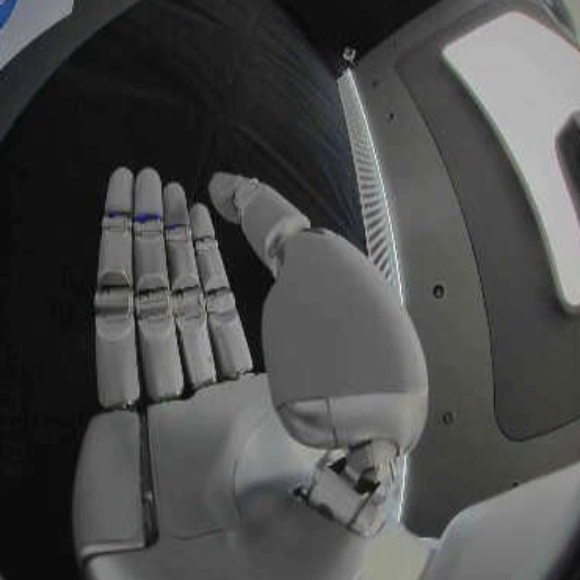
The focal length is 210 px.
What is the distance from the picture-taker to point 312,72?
1707 mm

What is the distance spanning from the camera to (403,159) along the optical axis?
1583 millimetres

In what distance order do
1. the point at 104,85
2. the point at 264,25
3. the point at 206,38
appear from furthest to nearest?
the point at 264,25
the point at 206,38
the point at 104,85

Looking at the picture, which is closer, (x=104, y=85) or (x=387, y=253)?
(x=104, y=85)

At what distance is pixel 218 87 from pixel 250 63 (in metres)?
0.411

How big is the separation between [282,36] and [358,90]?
1211 millimetres

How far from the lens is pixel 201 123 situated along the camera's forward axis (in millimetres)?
646

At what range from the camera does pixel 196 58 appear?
64.0 centimetres

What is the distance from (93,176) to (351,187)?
1.887 metres

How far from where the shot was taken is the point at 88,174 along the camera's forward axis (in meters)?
0.334

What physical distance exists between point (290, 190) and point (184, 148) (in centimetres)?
58.3

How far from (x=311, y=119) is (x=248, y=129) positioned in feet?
2.656

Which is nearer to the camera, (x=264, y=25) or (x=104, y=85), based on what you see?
(x=104, y=85)

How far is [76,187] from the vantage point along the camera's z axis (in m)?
0.304

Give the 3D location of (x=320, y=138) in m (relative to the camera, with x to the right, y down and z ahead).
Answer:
(0.269, -0.942, 1.472)

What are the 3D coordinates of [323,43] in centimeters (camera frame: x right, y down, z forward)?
(58.5, -262.8, 202.2)

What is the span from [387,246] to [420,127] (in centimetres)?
91.5

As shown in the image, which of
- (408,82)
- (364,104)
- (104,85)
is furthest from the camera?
(364,104)

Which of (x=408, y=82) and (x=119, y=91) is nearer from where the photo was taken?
(x=119, y=91)

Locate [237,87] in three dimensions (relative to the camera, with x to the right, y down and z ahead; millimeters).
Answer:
(-242, -820, 824)

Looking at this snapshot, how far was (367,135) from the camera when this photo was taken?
1.951 meters

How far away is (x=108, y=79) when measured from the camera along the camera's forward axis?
0.358 m

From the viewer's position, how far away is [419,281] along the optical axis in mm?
1411
